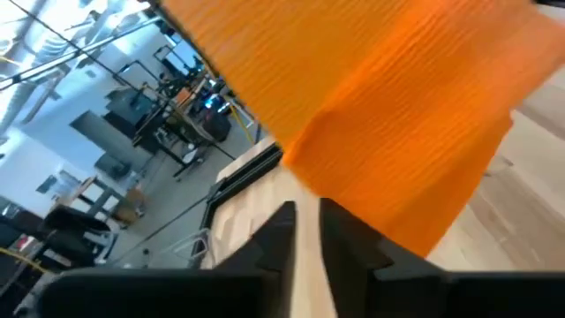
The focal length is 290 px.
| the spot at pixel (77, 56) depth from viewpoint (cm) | 447 |
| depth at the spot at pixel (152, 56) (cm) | 500 |
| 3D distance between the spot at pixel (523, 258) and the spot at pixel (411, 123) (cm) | 22 |
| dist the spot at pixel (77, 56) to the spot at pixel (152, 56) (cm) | 110 |
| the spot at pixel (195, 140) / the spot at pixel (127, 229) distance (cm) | 182 |
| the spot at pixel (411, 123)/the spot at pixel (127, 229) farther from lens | spot at pixel (127, 229) |
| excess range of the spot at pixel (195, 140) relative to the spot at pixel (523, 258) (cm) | 430 |
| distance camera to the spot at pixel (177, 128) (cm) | 448 |
